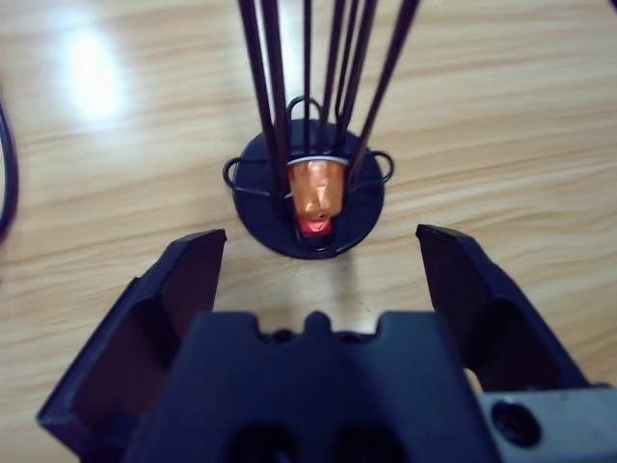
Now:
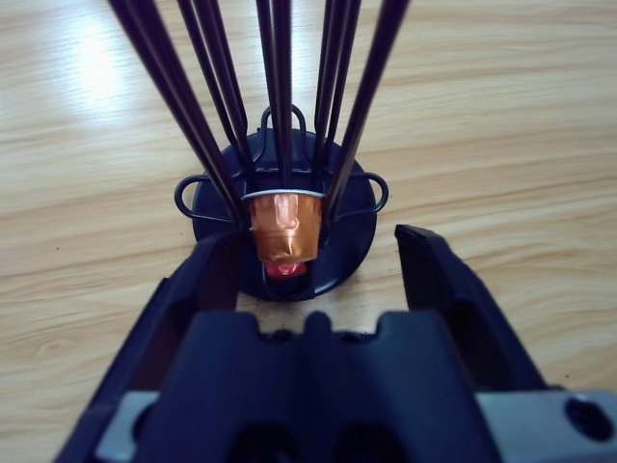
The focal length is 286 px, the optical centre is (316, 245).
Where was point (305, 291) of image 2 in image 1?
[330, 247]
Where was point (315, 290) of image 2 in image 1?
[337, 250]
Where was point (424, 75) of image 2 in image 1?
[419, 69]
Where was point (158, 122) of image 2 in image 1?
[196, 117]
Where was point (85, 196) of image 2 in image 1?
[140, 180]
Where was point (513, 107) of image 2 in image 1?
[496, 94]
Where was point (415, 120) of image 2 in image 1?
[413, 107]
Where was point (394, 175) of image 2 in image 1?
[397, 154]
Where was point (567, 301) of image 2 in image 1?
[548, 254]
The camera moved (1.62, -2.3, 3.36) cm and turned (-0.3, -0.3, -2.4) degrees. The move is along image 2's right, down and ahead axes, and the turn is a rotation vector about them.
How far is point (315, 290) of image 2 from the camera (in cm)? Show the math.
Match in image 1: (337, 250)
Lens distortion: small
Corrected for the turn = (337, 250) rotated by (0.3, 0.3, 2.4) degrees = (338, 249)
Shift in y = 249 − 290 = -41 px
Pixels from centre = 249 − 245 = 4 px
Depth = (focal length × move down − pixels from centre × move ahead) / shift = (286 × (-2.3) − 4 × 3.36) / (-41) = (-657.8 − 13.44) / (-41) = -671.24 / (-41) = 16.4 cm
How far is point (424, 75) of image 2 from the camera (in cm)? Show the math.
Match in image 1: (419, 69)
Lens distortion: small
Corrected for the turn = (419, 69) rotated by (0.3, 0.3, 2.4) degrees = (428, 71)
Shift in x = 428 − 424 = 4 px, too small to triangulate
Depth by eye ≈ 21.3 cm
